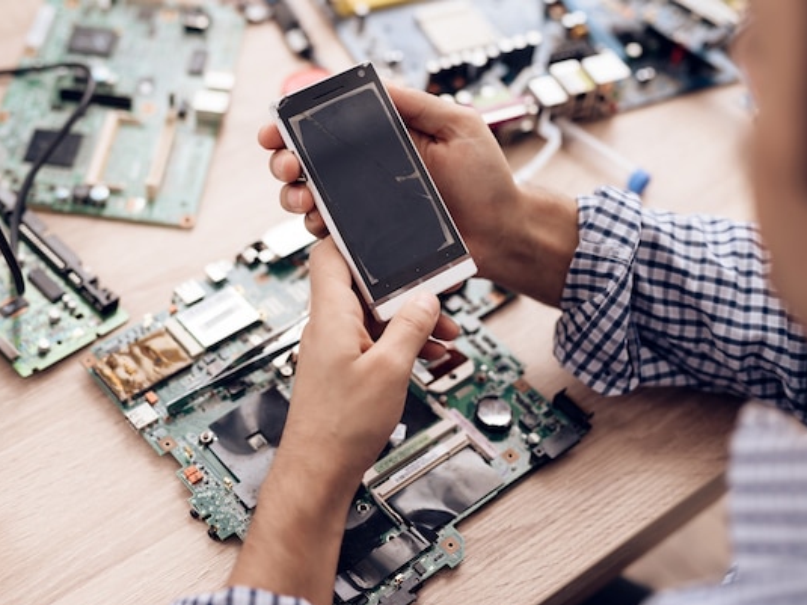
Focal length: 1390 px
Before I do anything, I need to know how wide the smartphone at pixel x=371, y=189 is.
(a) 12.4 cm
(b) 5.8 cm
Answer: b
How big is the black chip at pixel x=59, y=153 along its longest side?
(a) 6.5 cm
(b) 3.0 cm
Answer: b
depth from camera for the black chip at pixel x=59, y=153
(a) 52.1 cm
(b) 82.6 cm
(c) 32.8 cm
(d) 131.1 cm
Answer: b
distance camera the smartphone at pixel x=371, y=189
(a) 71.6 cm
(b) 38.4 cm
(c) 20.6 cm
Answer: a
